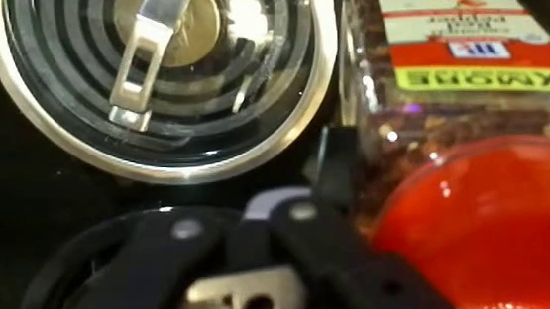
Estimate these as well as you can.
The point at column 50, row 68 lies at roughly 15.3 in from the camera.
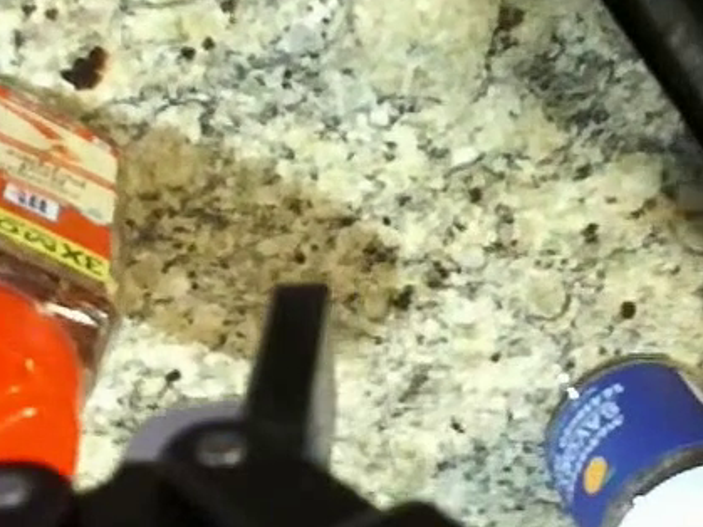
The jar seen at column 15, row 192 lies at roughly 11.7 in from the camera.
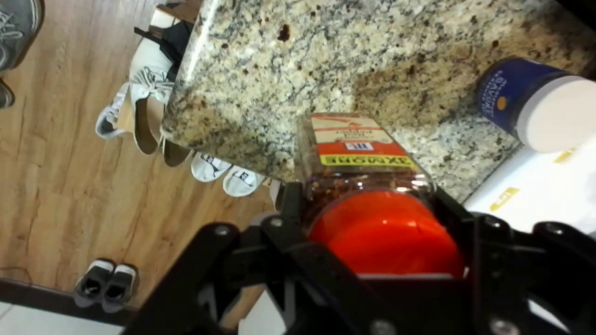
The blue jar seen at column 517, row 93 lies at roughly 11.3 in from the camera.
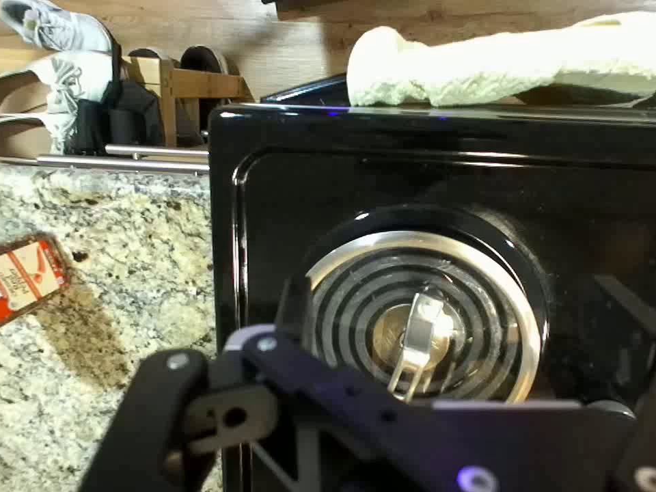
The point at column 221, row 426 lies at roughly 4.6 in from the camera.
